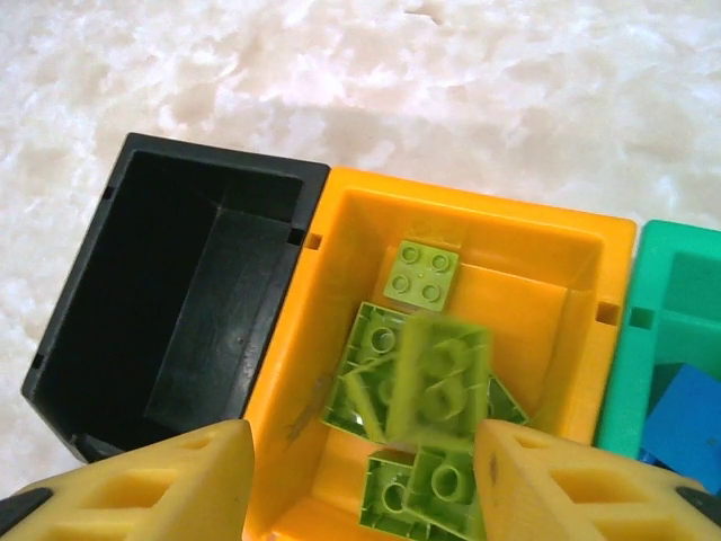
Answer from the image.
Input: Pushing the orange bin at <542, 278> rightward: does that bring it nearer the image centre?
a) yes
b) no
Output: b)
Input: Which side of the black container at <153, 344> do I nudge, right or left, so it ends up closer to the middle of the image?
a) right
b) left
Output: b)
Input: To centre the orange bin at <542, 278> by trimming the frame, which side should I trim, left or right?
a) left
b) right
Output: a)
